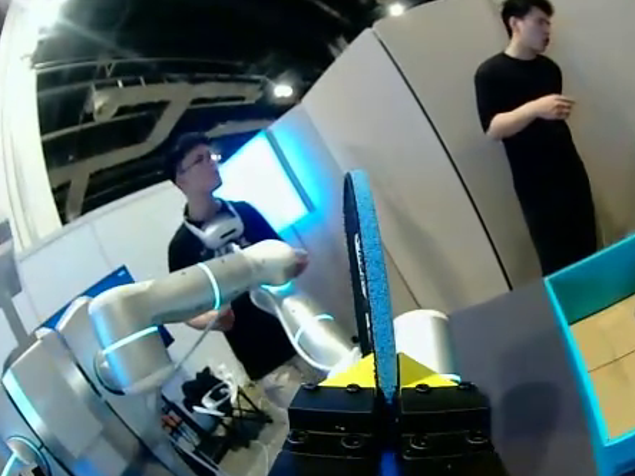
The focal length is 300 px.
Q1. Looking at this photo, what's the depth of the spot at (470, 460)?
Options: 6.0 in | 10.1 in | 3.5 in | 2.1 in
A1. 2.1 in

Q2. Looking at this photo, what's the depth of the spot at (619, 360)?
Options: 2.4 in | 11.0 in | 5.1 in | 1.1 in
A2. 11.0 in

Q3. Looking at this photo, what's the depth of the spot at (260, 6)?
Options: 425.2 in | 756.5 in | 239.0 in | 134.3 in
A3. 134.3 in

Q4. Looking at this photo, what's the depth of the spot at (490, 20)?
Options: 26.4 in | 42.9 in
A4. 42.9 in

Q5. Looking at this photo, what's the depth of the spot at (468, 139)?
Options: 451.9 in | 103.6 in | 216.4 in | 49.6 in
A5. 49.6 in

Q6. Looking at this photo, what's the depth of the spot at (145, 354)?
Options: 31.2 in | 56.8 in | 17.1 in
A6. 17.1 in

